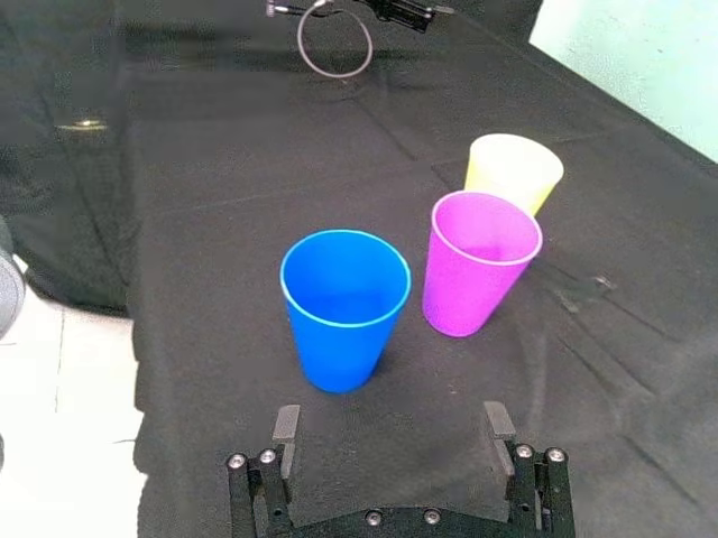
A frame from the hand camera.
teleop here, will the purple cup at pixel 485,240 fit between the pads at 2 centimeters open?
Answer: No
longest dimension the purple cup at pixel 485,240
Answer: 9.0 centimeters
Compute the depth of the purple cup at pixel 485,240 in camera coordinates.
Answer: 29.4 centimeters
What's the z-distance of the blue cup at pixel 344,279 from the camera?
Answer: 26.0 centimeters
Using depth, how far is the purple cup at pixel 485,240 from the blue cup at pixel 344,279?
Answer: 10.1 centimeters
